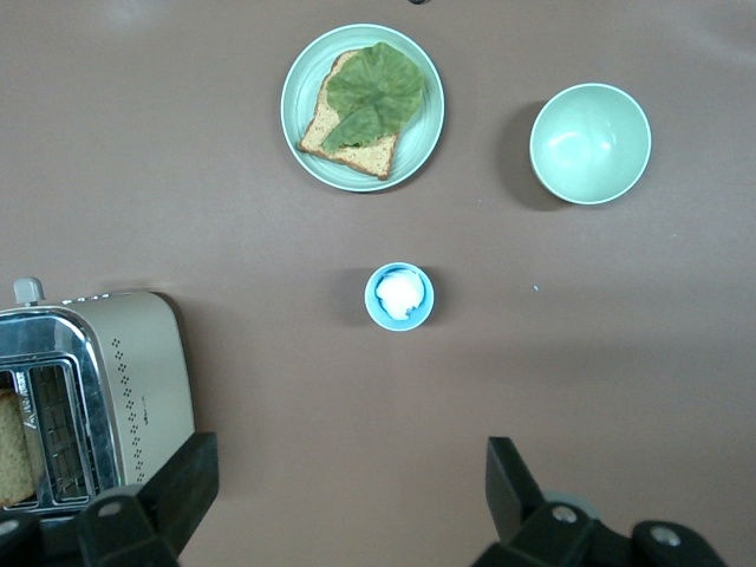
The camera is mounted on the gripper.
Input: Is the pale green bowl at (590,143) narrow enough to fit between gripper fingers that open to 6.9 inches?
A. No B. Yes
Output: B
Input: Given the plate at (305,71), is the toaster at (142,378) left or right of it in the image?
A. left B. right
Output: A
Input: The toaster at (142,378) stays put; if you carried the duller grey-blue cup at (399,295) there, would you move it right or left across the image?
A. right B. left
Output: B
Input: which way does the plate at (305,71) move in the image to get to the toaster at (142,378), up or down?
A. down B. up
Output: A
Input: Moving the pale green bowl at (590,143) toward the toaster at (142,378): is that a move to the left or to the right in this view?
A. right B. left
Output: B
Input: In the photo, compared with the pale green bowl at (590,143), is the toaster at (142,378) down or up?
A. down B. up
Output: A
